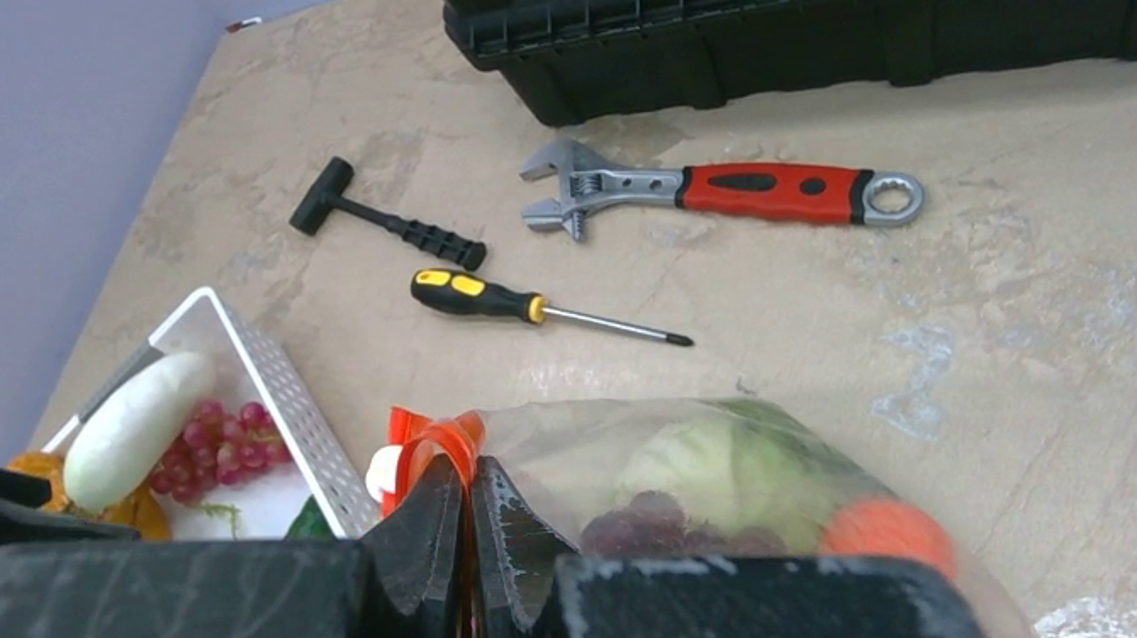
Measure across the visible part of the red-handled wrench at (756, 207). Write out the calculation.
Actual size ≈ 20.9 cm
Edge pixels: (561, 188), (905, 223)
Size in pixels = √((905 − 561)² + (223 − 188)²) = 346 px
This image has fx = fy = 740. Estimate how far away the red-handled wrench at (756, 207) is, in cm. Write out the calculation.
Distance from the camera = focal length × actual size / size in pixels = 740 × 20.9 / 346 = 44.7 cm
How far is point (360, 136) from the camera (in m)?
0.683
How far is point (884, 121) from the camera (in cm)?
42.8
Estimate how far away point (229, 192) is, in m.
0.750
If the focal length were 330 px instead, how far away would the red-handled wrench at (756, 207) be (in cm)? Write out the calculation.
Distance from the camera = focal length × actual size / size in pixels = 330 × 20.9 / 346 = 19.9 cm
